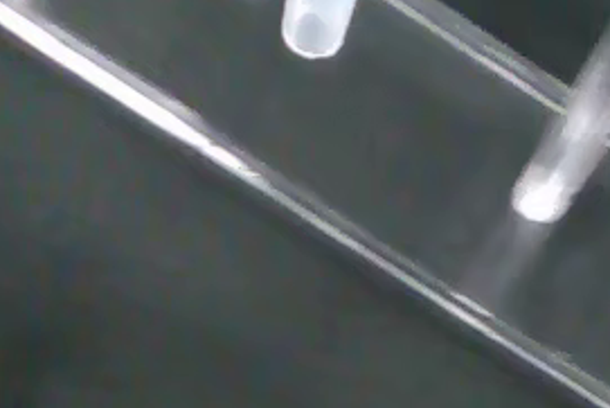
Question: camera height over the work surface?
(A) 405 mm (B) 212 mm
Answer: A

